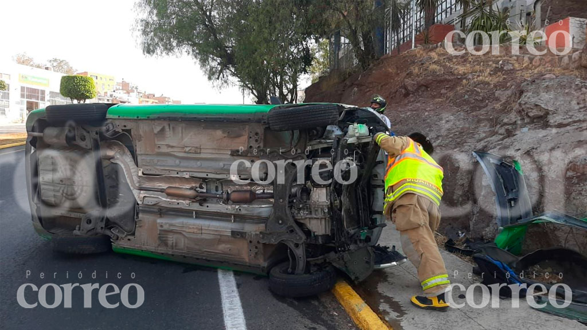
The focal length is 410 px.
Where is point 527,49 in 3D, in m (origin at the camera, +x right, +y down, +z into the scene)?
(5.15, -2.54, 9.09)

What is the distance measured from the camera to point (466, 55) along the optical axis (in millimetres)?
10305

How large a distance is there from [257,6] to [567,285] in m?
13.2

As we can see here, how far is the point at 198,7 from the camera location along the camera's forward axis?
17.0m

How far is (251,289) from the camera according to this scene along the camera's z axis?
3.85 metres

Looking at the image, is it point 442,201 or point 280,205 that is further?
point 442,201

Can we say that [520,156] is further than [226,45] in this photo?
No

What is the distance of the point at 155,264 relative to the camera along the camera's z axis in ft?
14.4

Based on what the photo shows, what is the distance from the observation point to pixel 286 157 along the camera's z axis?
12.5ft

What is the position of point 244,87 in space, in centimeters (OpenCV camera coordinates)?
(-229, -363, 1930)

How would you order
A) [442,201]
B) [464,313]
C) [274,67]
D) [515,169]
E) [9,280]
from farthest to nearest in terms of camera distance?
[274,67], [442,201], [515,169], [9,280], [464,313]

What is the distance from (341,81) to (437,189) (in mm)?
12815

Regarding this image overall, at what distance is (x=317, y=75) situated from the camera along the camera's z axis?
22.3 m

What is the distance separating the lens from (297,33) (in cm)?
1438

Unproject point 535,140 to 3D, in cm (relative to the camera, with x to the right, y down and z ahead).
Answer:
(304, -31, 520)

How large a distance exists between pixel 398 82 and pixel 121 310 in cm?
974

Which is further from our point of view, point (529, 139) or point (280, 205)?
point (529, 139)

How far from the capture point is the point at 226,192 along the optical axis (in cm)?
394

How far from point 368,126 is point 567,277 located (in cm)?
227

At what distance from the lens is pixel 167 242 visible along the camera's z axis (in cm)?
419

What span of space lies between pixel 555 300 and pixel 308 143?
2429 millimetres

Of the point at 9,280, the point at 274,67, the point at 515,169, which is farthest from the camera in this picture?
the point at 274,67

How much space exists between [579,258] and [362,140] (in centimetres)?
219
